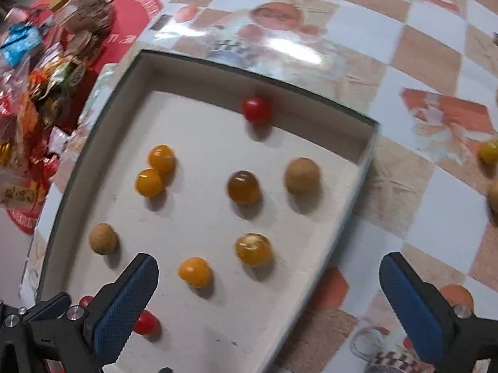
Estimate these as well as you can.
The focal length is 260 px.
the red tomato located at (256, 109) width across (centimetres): 2
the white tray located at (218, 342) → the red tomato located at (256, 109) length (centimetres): 17
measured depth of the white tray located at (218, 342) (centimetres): 17
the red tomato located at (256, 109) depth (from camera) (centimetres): 18
